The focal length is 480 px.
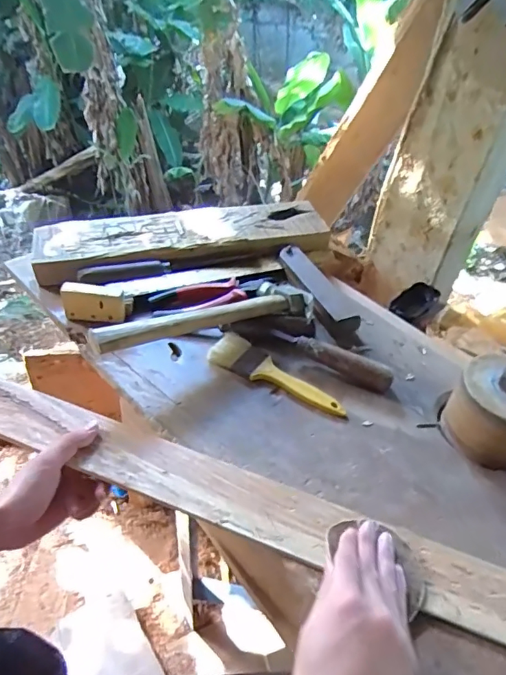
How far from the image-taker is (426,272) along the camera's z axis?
0.887 meters

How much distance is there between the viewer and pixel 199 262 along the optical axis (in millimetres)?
734

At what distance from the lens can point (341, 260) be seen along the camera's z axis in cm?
95.2

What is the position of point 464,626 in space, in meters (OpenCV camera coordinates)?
(0.173, 0.236, 0.395)

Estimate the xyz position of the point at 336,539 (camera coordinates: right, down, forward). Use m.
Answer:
(0.073, 0.176, 0.424)

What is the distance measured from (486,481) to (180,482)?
31.6 centimetres

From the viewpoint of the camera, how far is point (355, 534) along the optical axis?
43.4 centimetres

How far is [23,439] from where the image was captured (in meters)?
0.501

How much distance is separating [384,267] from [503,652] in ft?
2.299

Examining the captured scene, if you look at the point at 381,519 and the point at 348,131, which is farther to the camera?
the point at 348,131

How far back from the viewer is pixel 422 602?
404mm

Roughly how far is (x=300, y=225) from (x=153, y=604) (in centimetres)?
88.0

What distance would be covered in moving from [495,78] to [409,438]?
1.660 ft

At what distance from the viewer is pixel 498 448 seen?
503mm

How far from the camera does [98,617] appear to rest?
3.371 feet

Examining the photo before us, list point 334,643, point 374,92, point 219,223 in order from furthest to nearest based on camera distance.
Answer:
point 374,92 → point 219,223 → point 334,643

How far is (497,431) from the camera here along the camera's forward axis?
0.488 metres

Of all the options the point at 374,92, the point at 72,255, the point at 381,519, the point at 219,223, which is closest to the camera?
the point at 381,519

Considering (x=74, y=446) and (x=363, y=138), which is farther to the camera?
(x=363, y=138)

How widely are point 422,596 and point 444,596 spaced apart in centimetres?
2.0

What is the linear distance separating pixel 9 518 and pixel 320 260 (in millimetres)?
577

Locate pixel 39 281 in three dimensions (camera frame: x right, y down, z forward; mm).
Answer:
(-309, -81, 700)

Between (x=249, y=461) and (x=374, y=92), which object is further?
(x=374, y=92)
